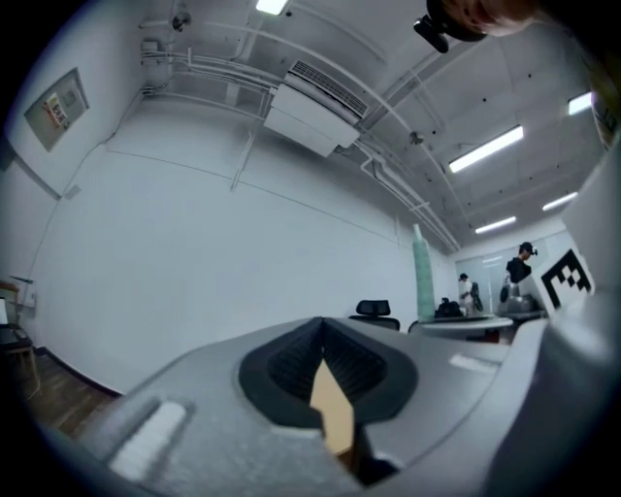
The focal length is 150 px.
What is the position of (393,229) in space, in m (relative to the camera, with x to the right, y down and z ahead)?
(1.407, -0.302, 2.499)

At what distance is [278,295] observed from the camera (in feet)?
3.998

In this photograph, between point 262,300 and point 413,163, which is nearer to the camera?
point 262,300

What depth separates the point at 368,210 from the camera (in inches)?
87.28

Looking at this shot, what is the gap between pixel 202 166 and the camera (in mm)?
1081

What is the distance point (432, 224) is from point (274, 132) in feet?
11.393

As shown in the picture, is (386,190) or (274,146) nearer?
(274,146)

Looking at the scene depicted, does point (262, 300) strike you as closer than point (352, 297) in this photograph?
Yes

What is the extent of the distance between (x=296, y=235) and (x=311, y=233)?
0.616ft

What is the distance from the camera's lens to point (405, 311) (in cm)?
216.4

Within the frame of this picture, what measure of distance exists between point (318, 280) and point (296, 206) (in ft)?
2.689

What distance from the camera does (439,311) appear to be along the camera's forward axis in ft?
7.140

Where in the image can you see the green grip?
(423, 282)

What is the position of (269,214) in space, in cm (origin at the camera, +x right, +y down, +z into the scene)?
(-46.1, -31.0, 135.7)

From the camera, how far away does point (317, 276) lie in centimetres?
146.9

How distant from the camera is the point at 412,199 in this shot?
7.461 feet

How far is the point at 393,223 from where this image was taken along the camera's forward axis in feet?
8.363

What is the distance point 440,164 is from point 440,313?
8.797ft
